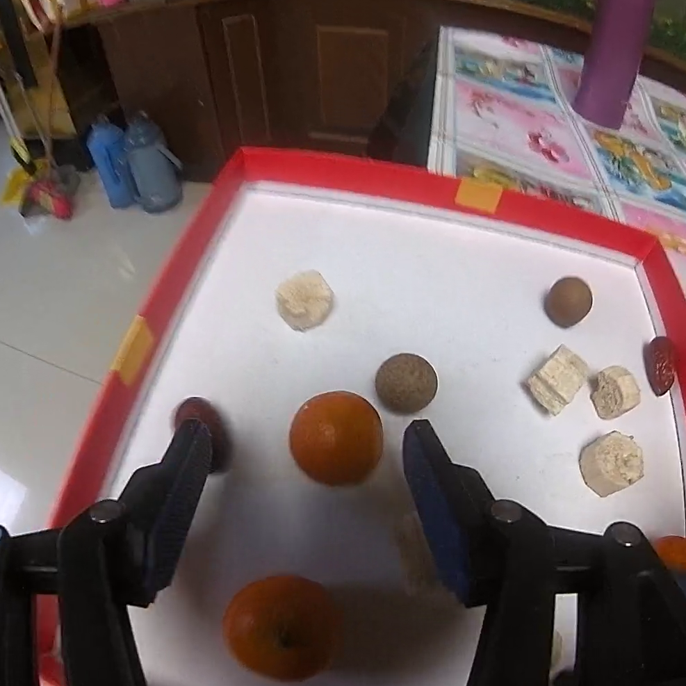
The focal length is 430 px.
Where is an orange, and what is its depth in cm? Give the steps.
Position in the image: (336, 438)
Opposite edges: (288, 438), (384, 438)
Size in the image = 384 - 288 = 96 px
True size: about 3.1 cm
Depth = focal length * true size / size in the image = 430 * 3.1 / 96 = 13.9 cm
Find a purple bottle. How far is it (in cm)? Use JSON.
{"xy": [620, 33], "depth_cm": 26.4}
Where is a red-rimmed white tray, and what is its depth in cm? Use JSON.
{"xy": [450, 188], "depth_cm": 21.6}
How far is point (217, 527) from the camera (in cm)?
13.4
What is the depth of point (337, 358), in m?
0.175
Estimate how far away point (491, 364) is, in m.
0.173
